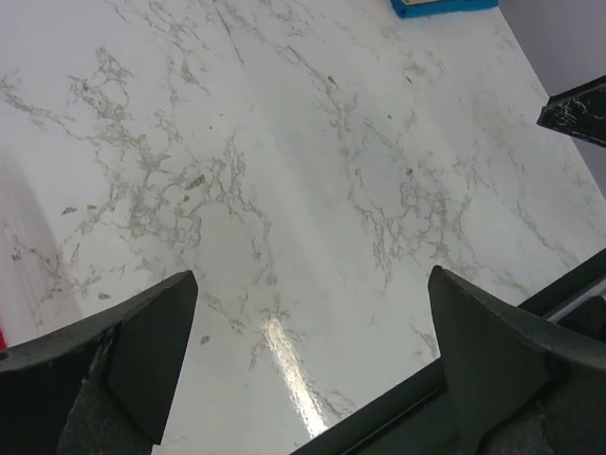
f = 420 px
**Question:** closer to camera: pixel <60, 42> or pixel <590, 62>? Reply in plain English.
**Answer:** Pixel <60, 42> is the nearer one.

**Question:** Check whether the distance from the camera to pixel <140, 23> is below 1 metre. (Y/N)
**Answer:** Y

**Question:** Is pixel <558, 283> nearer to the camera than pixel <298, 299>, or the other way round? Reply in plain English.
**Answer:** That would be pixel <298, 299>.

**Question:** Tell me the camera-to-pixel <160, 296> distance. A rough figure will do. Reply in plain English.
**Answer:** Close to 0.12 metres.

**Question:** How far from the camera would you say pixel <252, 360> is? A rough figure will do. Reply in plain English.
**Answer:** Its depth is about 0.43 metres.

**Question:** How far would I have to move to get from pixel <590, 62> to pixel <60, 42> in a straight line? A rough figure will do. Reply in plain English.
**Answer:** The distance is about 0.81 metres.

